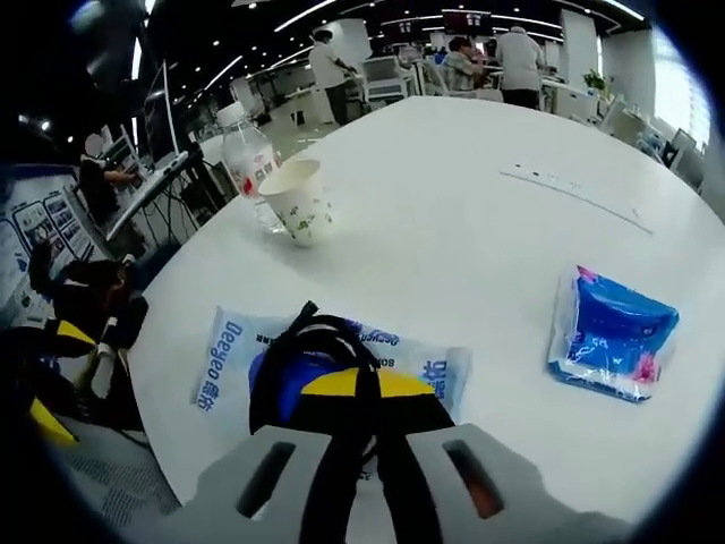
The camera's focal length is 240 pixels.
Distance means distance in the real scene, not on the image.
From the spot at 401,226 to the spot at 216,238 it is 12 inches.
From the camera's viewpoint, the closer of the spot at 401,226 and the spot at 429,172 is the spot at 401,226.
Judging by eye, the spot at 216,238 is 13 inches from the camera.
